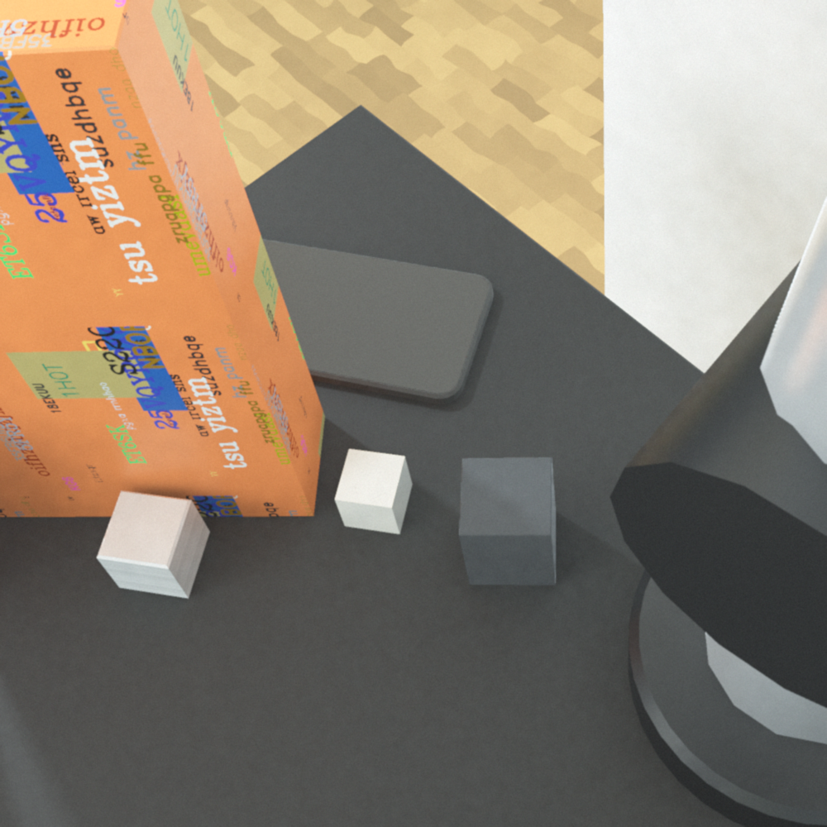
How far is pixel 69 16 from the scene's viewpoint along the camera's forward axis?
373mm

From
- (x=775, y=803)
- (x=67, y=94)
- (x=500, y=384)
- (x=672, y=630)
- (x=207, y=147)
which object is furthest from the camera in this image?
(x=500, y=384)

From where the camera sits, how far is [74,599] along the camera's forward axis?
1.969 ft

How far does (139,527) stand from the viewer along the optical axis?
577 mm

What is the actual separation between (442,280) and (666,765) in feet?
0.860

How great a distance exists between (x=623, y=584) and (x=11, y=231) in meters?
0.294

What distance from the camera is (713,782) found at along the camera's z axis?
0.490 meters

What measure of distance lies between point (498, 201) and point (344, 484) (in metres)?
1.283

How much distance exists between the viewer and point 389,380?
631 mm

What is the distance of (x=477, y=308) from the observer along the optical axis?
2.122ft

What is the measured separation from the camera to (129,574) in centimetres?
58.2

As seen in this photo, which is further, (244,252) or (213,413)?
(213,413)

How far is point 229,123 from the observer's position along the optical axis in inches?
77.21

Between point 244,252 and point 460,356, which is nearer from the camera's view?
point 244,252

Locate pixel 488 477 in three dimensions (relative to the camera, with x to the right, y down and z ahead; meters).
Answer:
(0.031, 0.027, 0.549)

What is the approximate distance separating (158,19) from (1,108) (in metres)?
0.055

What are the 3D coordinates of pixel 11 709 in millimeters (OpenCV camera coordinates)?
(-177, 130, 576)
